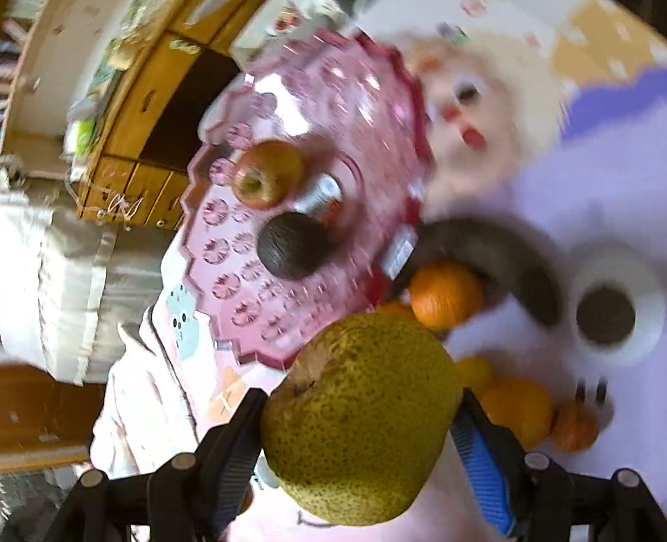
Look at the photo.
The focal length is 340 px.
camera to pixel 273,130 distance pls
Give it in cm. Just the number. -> 31.5
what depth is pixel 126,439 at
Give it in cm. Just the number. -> 107.1
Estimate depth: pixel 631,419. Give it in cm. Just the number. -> 12.9
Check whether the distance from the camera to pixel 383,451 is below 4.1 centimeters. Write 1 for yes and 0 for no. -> 0
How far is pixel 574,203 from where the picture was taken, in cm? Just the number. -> 16.8
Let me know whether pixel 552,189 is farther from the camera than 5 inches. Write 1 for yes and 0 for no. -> 1
